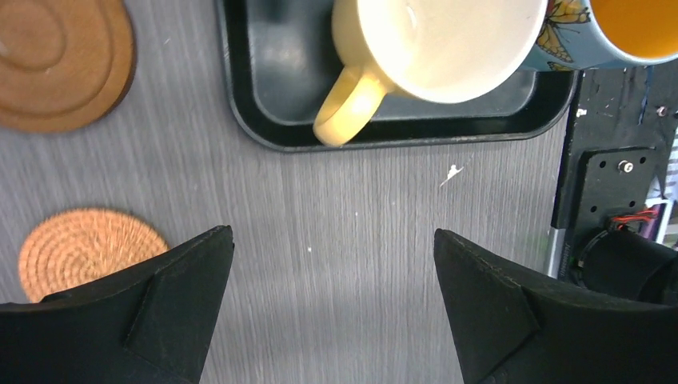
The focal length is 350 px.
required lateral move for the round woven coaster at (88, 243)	left
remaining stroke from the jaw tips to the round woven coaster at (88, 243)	3.9 cm
